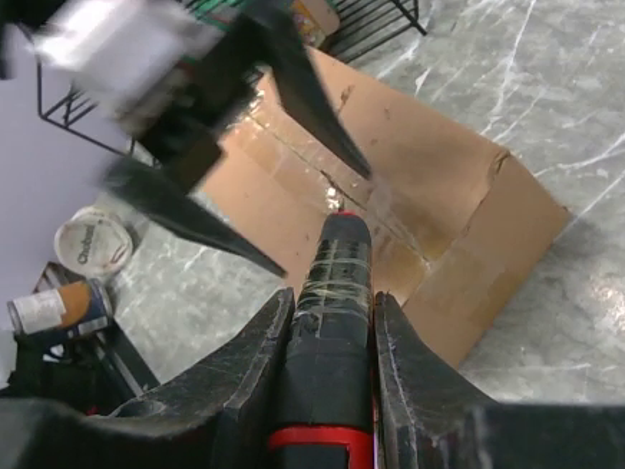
Estimate the true distance between pixel (86, 386) and pixel (549, 29). Answer: 646 millimeters
Find the distance between pixel (86, 386) and the camera. Answer: 710 millimeters
Let me know how far beyond pixel (576, 398) pixel (58, 148) sits along the viewing direction. Answer: 532 millimeters
camera to pixel (257, 174) distance pls Answer: 474 millimeters
how about pixel (452, 354), is it farther than 200 millimeters from the camera
Write 1 for yes and 0 for no. Answer: 1
I need to know which of pixel (549, 29) and pixel (513, 267) is farther from the camera. Answer: pixel (549, 29)
